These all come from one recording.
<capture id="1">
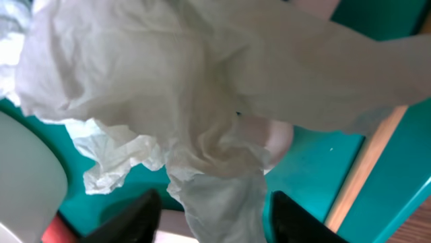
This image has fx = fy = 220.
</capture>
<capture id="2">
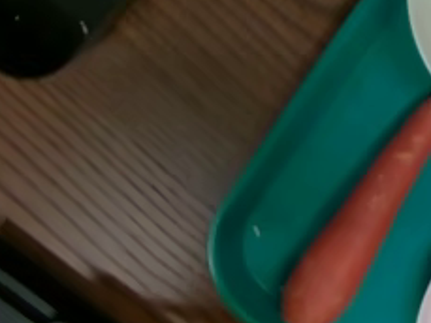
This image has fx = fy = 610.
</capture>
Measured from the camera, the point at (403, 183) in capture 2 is 27 cm away.
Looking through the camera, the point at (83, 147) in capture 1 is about 11 cm away.
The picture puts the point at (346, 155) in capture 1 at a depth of 10 cm.
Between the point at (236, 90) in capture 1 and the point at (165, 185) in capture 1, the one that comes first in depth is the point at (236, 90) in capture 1.
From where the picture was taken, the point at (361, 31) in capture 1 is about 7 cm away.
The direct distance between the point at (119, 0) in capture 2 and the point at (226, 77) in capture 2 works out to 6 cm.
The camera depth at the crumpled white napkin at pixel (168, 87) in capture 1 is 6 cm.
